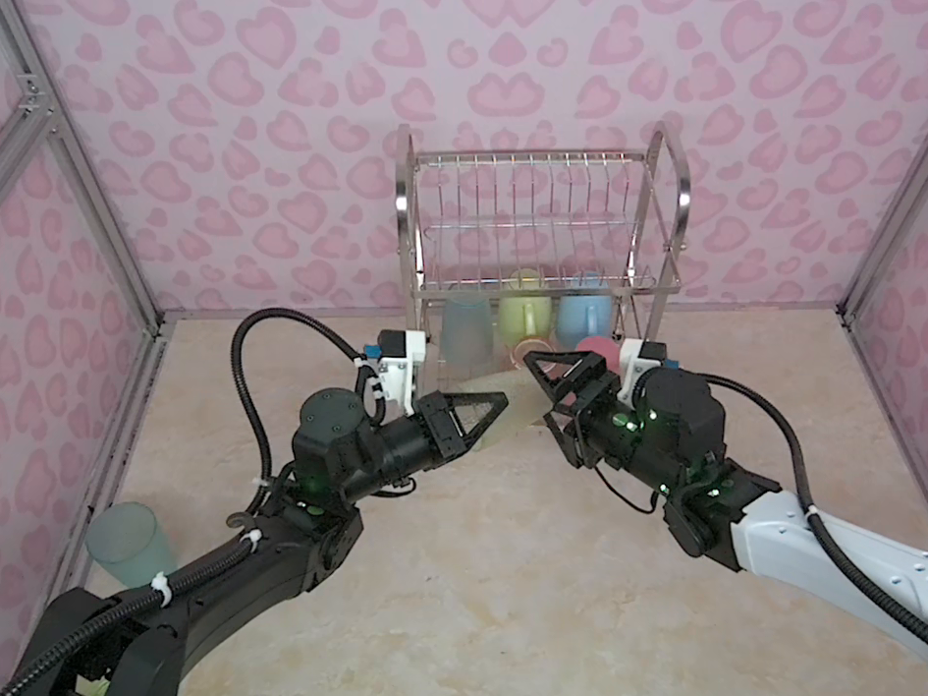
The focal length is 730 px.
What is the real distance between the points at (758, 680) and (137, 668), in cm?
70.2
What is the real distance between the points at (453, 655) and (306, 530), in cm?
34.0
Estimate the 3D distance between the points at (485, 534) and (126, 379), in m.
0.659
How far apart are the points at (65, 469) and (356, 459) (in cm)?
59.7
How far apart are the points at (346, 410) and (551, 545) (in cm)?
42.9
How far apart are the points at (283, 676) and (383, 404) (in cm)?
37.1
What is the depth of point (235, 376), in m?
0.692
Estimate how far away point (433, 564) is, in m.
0.948
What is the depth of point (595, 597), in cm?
91.7
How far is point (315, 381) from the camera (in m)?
1.147
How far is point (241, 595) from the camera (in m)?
0.543
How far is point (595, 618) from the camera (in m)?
0.901
